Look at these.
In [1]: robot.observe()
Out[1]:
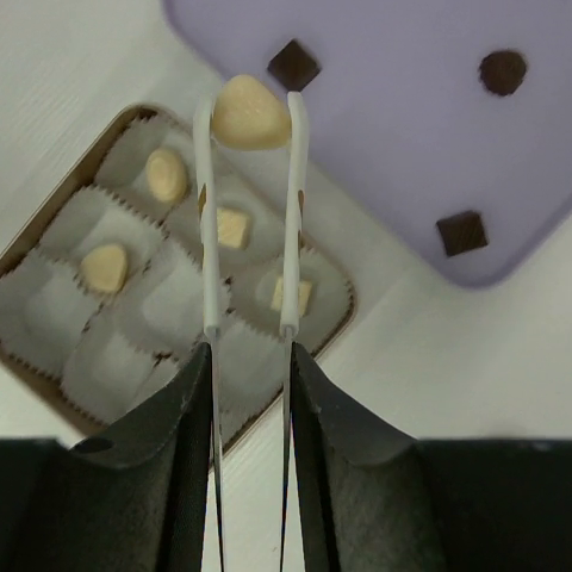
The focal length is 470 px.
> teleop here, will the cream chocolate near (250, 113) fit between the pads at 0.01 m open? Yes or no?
no
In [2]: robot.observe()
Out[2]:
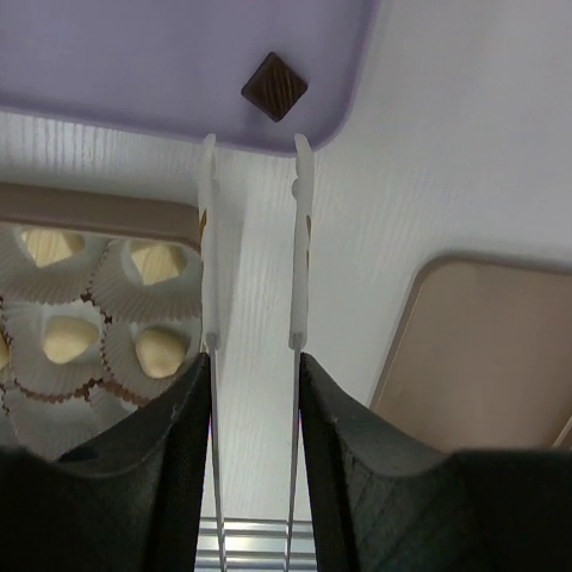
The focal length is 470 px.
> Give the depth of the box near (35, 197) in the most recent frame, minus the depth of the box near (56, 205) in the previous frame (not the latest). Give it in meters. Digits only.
-0.04
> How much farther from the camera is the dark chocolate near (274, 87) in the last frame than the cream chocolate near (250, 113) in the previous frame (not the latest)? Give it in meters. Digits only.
0.07
